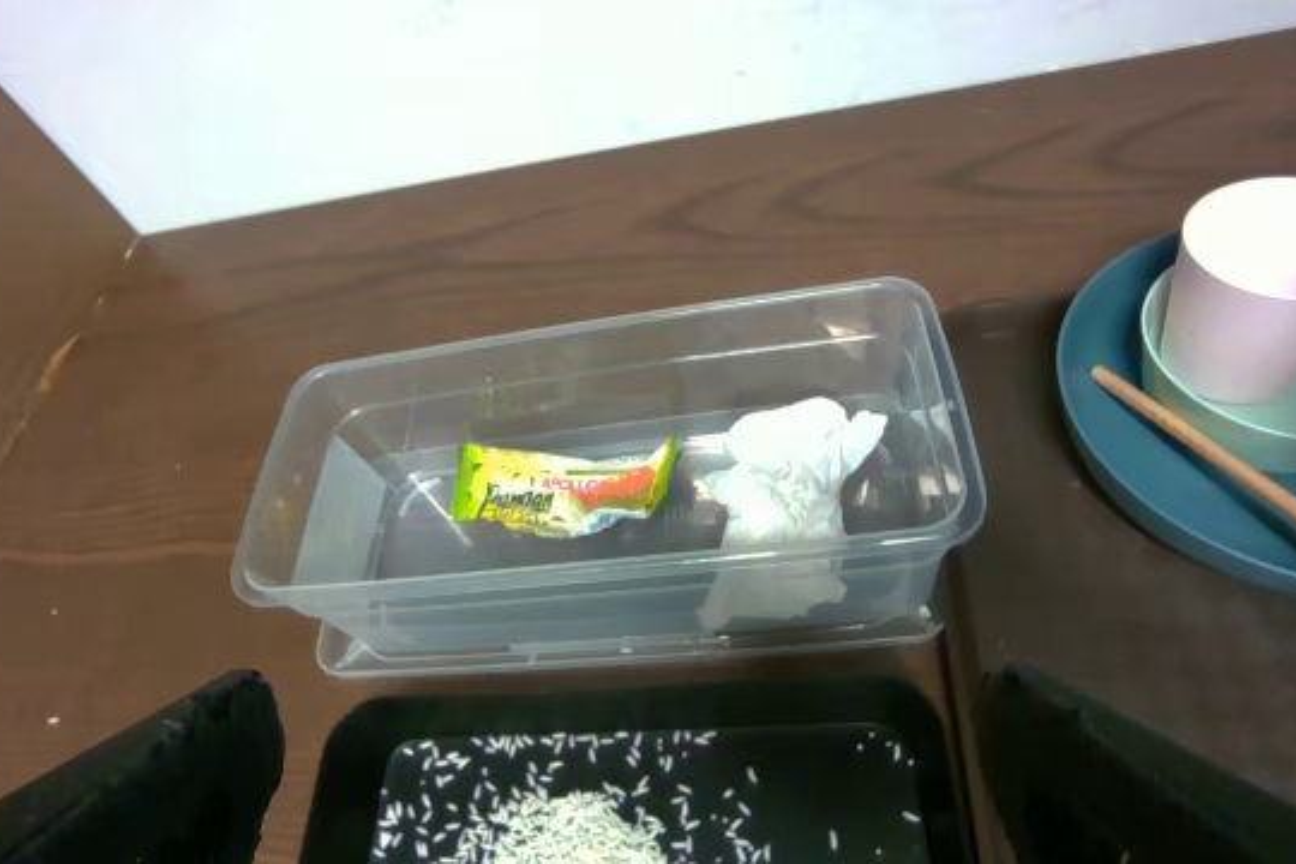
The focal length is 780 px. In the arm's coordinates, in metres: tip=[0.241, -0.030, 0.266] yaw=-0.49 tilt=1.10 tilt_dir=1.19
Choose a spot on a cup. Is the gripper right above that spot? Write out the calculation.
Cup: pixel (1280, 255)
Going straight down, the gripper lands: below the image
Error right in the image: about 0.256 m
Error up in the image: about 0.235 m
Image right, in the arm's axes = (cos(yaw), sin(yaw)) = (cos(-0.49), sin(-0.49)) = (0.882, -0.471)
Image up, in the arm's axes = (-sin(yaw), cos(yaw)) = (0.471, 0.882)
Move = error right * image right + error up * image up = 0.256 * (0.882, -0.471) + 0.235 * (0.471, 0.882) = (0.336, 0.087) m
Goal = tip + move = (0.241, -0.030) + (0.336, 0.087) = (0.577, 0.057) m
Distance to move = sqrt(0.336^2 + 0.087^2) = 0.347 m
Lined up (within 0.02 m)? 0.347 >= 0.02, so no
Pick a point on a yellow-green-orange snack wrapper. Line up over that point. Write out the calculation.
Yellow-green-orange snack wrapper: pixel (555, 495)
Going straight down, the gripper lands: below the image
Error right in the image: about -0.089 m
Error up in the image: about 0.195 m
Image right, in the arm's axes = (cos(yaw), sin(yaw)) = (cos(-0.49), sin(-0.49)) = (0.882, -0.471)
Image up, in the arm's axes = (-sin(yaw), cos(yaw)) = (0.471, 0.882)
Move = error right * image right + error up * image up = -0.089 * (0.882, -0.471) + 0.195 * (0.471, 0.882) = (0.013, 0.214) m
Goal = tip + move = (0.241, -0.030) + (0.013, 0.214) = (0.254, 0.184) m
Distance to move = sqrt(0.013^2 + 0.214^2) = 0.214 m
Already lined up (within 0.02 m)? 0.214 >= 0.02, so no
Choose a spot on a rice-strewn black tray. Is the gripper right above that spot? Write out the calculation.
Rice-strewn black tray: pixel (790, 728)
Going straight down, the gripper lands: below the image
Error right in the image: about 0.020 m
Error up in the image: about 0.071 m
Image right, in the arm's axes = (cos(yaw), sin(yaw)) = (cos(-0.49), sin(-0.49)) = (0.882, -0.471)
Image up, in the arm's axes = (-sin(yaw), cos(yaw)) = (0.471, 0.882)
Move = error right * image right + error up * image up = 0.020 * (0.882, -0.471) + 0.071 * (0.471, 0.882) = (0.051, 0.053) m
Goal = tip + move = (0.241, -0.030) + (0.051, 0.053) = (0.292, 0.023) m
Distance to move = sqrt(0.051^2 + 0.053^2) = 0.074 m
Lined up (within 0.02 m)? 0.074 >= 0.02, so no
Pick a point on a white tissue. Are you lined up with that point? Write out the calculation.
White tissue: pixel (795, 445)
Going straight down, the gripper lands: below the image
Error right in the image: about 0.039 m
Error up in the image: about 0.200 m
Image right, in the arm's axes = (cos(yaw), sin(yaw)) = (cos(-0.49), sin(-0.49)) = (0.882, -0.471)
Image up, in the arm's axes = (-sin(yaw), cos(yaw)) = (0.471, 0.882)
Move = error right * image right + error up * image up = 0.039 * (0.882, -0.471) + 0.200 * (0.471, 0.882) = (0.129, 0.158) m
Goal = tip + move = (0.241, -0.030) + (0.129, 0.158) = (0.370, 0.128) m
Distance to move = sqrt(0.129^2 + 0.158^2) = 0.204 m
Lined up (within 0.02 m)? 0.204 >= 0.02, so no
